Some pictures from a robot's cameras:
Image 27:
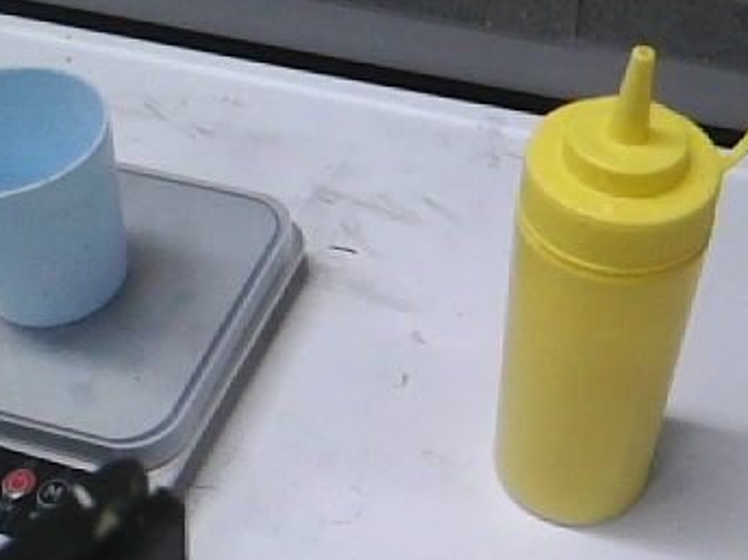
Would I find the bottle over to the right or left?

right

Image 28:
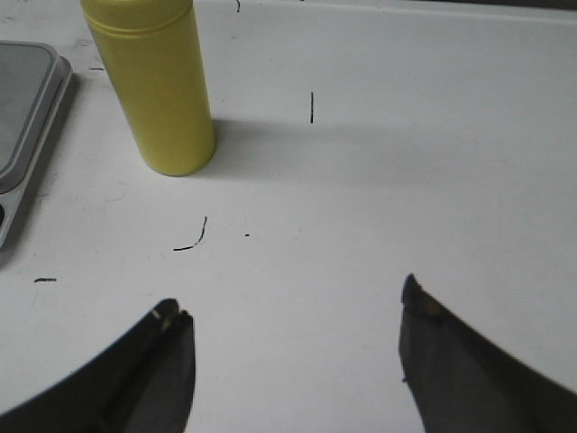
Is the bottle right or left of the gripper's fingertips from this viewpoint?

left

